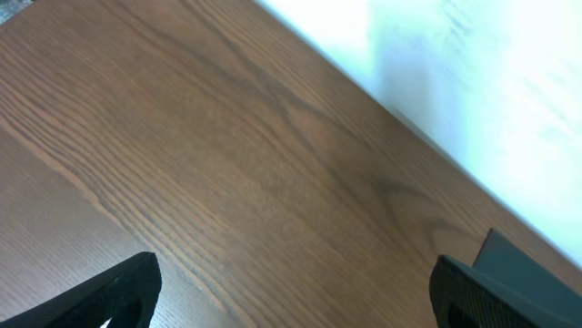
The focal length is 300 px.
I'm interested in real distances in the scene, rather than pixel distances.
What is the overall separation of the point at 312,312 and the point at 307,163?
19.0cm

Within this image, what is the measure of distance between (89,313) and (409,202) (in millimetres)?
414

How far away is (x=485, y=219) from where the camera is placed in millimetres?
436

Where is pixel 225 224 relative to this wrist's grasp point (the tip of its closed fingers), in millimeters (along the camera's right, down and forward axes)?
(-84, 42, 277)

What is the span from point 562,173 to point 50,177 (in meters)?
0.626

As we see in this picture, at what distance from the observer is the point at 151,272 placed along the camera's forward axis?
0.091 m

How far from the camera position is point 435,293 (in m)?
0.092

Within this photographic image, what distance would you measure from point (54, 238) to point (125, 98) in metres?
0.186

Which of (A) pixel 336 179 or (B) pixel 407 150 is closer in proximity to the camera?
(A) pixel 336 179

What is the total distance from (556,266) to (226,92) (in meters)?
0.550

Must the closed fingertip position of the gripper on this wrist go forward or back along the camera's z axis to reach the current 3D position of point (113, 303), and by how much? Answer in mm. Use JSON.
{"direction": "back", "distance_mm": 22}

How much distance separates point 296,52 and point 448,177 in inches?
11.58

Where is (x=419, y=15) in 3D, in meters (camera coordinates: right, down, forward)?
(0.141, -0.166, 0.327)

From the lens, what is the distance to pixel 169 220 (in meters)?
0.362

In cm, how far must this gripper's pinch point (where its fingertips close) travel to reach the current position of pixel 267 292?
29.7

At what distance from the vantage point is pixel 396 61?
39.1 cm

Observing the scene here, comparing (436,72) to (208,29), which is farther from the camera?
(208,29)

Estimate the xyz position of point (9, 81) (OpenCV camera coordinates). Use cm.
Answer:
(-35.4, -10.3, 36.5)

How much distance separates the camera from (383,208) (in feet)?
1.352

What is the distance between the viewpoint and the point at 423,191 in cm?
42.8

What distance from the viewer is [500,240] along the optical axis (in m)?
0.432

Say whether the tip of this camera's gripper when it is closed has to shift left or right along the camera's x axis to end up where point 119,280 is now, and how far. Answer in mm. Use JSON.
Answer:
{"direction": "left", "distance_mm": 43}

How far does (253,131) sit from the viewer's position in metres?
0.404

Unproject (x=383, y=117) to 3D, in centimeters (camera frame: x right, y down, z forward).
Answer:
(13.4, -6.9, 44.3)

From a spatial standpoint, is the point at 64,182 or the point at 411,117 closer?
the point at 64,182
